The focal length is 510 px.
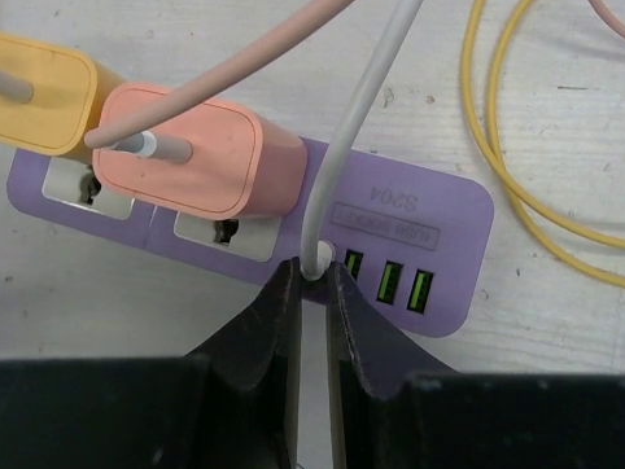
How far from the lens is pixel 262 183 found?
11.8 centimetres

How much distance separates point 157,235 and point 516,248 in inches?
4.77

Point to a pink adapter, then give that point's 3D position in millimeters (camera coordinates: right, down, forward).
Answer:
[199, 153], at (-25, -18, 114)

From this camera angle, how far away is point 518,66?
6.84 inches

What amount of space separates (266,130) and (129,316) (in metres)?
0.122

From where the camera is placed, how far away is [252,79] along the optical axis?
190mm

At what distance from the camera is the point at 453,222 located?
15.2cm

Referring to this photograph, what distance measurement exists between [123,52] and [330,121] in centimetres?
8.8

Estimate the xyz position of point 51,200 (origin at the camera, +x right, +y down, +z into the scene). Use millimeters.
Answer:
(-87, -11, 169)

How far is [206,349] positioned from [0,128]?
83mm

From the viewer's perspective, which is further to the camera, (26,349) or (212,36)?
(26,349)

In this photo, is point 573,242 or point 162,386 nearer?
point 162,386

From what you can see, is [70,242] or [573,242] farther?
[70,242]

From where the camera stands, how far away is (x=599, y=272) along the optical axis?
168mm

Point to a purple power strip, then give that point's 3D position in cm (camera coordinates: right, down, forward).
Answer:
(464,219), at (4.5, -0.4, 15.1)

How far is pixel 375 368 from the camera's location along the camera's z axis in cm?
7.5

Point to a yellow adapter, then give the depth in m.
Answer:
(17, 90), 0.118 m

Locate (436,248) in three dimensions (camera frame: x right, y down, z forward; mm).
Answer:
(37, 4, 152)

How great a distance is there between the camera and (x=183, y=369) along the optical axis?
3.5 centimetres

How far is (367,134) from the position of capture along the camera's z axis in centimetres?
18.4
